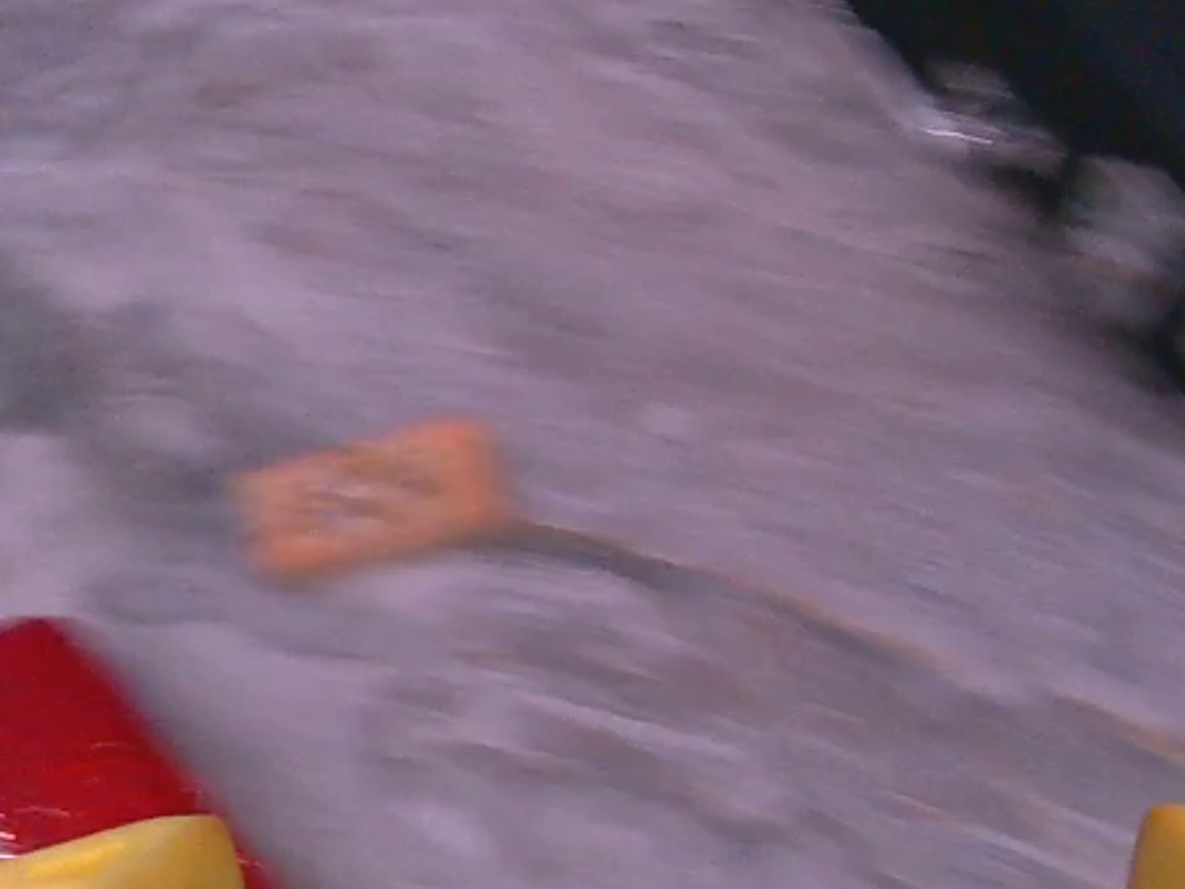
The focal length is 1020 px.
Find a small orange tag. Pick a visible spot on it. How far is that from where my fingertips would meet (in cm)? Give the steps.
Where the fingertips would meet: pixel (679, 871), depth ≈ 9.3 cm
Small orange tag: pixel (367, 495), depth ≈ 25.8 cm
Ahead = object depth − fingertip depth = 25.8 − 9.3 = 16.5 cm
Right of the fingertips ≈ -7.6 cm
Down from the fingertips ≈ -3.3 cm
Straight-line distance = √(ahead² + right² + down²) = √(16.5² + (-7.6)² + (-3.3)²) = 18.5 cm
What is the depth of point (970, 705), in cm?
24.3
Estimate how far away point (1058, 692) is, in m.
0.243
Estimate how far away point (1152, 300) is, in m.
0.243
